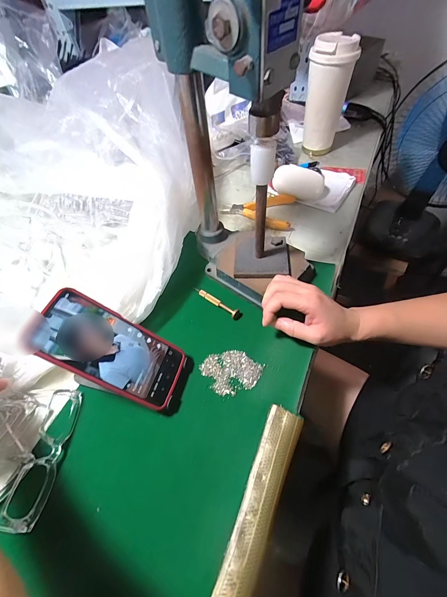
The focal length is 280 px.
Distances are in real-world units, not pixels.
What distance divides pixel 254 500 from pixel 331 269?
33.6 cm

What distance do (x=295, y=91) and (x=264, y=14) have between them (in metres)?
0.711

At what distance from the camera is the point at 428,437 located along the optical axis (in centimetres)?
22.5

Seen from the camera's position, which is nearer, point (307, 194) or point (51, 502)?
point (51, 502)

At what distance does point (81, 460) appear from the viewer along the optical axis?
0.323 meters

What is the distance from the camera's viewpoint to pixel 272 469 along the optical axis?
0.299 metres

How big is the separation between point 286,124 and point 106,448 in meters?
0.744

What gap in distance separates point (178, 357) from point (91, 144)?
1.111ft

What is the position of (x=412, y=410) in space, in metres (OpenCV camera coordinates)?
(0.175, 0.105, 0.260)

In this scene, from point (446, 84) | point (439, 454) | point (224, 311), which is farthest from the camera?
point (446, 84)

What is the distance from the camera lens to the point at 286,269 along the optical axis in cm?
40.8

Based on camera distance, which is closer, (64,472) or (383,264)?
(64,472)

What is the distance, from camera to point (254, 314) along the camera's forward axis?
41.6 centimetres

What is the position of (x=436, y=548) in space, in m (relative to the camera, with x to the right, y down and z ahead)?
(0.132, 0.155, 0.173)

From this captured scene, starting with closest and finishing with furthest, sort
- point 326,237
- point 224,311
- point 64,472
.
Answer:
point 64,472
point 224,311
point 326,237

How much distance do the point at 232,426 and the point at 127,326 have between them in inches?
6.86

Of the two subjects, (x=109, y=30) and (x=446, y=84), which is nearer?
(x=446, y=84)

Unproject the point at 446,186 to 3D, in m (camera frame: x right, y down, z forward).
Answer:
(0.530, -0.264, 0.684)

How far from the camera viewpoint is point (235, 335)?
0.397m

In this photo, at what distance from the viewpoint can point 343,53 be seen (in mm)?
490

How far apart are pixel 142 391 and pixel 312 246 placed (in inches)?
14.07

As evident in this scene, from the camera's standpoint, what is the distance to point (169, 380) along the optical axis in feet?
1.126

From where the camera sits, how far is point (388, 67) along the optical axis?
853mm
